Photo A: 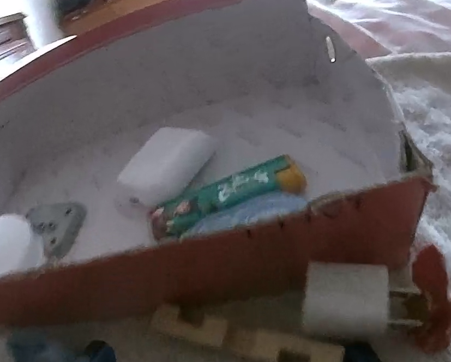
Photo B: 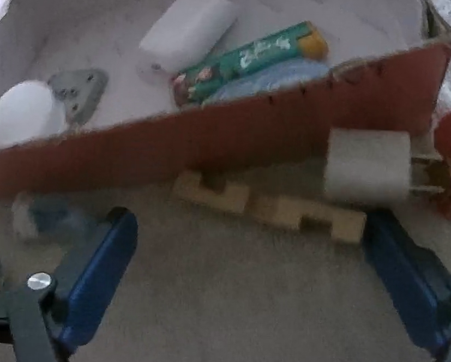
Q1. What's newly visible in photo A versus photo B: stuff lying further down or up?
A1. Up

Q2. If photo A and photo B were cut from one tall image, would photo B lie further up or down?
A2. Down

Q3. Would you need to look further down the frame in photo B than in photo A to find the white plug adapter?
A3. No

